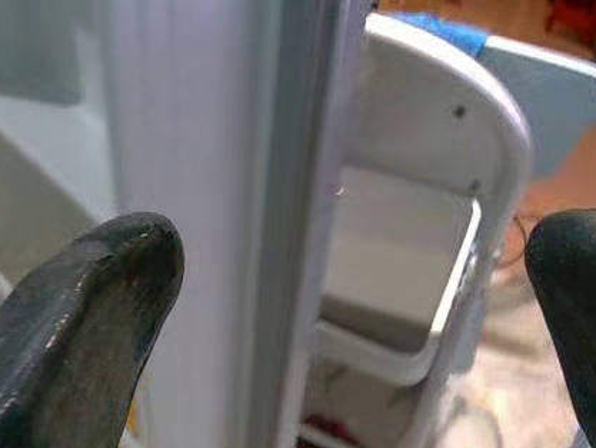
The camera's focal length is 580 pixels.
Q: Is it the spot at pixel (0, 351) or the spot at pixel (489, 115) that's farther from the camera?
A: I'd go with the spot at pixel (489, 115).
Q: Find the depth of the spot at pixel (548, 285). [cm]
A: Around 9.5cm.
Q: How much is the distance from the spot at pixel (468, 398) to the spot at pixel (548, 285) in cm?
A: Close to 109.7cm.
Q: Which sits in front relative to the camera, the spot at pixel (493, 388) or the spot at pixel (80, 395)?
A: The spot at pixel (80, 395) sits closer.
